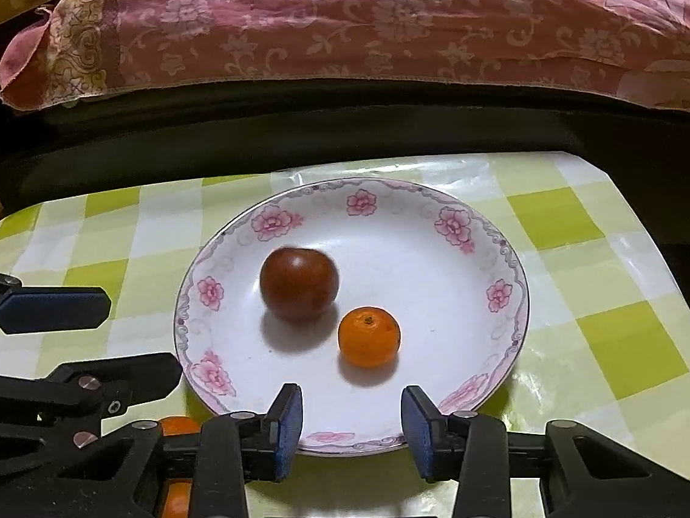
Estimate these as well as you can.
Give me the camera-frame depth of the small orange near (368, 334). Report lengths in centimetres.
20.8

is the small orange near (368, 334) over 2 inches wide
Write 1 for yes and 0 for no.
0

